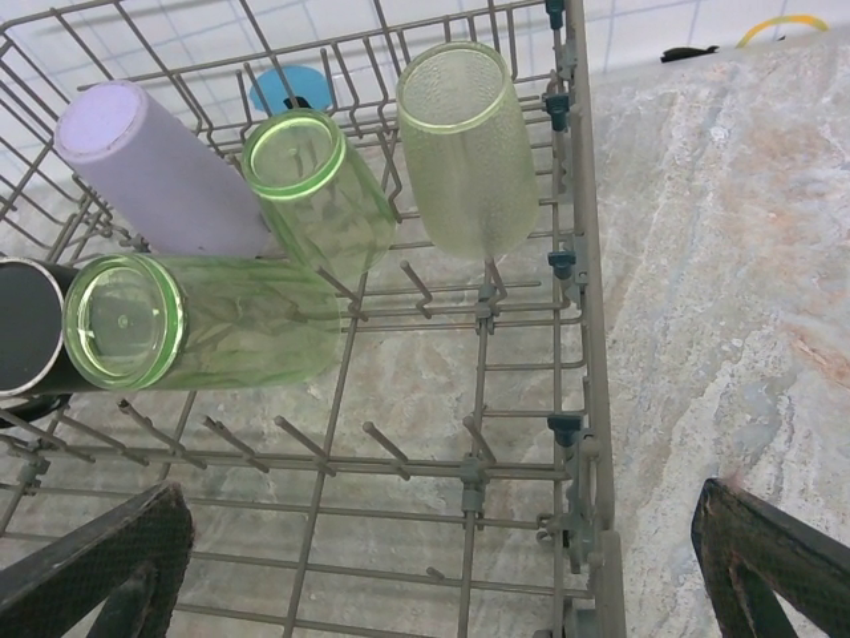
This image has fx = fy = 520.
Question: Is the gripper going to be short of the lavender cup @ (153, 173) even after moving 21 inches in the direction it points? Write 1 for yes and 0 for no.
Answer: 0

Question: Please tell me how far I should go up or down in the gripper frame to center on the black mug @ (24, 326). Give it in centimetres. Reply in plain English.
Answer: The TCP, moving up or down in gripper coordinates to center on the black mug @ (24, 326), needs to go 5.8 centimetres down.

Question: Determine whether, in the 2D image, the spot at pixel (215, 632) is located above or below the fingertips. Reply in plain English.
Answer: The spot at pixel (215, 632) appears below the fingertips in the 2D image.

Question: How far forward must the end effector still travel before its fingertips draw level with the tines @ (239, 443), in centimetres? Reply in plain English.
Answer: Along the tool axis, the tines @ (239, 443) sits beyond the tool tip by 20.7 centimetres.

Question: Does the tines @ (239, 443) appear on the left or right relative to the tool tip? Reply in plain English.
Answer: To bring the tool in line with the tines @ (239, 443), nudge it left.

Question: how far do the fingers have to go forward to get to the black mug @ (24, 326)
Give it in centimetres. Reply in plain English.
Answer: The gripper's remaining advance to be level with the black mug @ (24, 326) is 18.7 centimetres.

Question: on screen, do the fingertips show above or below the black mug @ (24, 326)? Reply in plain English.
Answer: The fingertips appear below the black mug @ (24, 326) in the camera image.

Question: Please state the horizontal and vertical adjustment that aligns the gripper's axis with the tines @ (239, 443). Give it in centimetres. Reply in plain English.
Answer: The sideways and vertical offset from the gripper's axis to the tines @ (239, 443) is 13.4 centimetres left and 15.6 centimetres down.

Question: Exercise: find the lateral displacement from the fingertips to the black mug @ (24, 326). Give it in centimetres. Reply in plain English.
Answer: The side offset from the fingertips to the black mug @ (24, 326) works out to 23.4 centimetres left.

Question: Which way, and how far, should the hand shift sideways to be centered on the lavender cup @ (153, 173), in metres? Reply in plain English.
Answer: Measured left/right from the fingertips, the lavender cup @ (153, 173) sits 0.171 metres left.

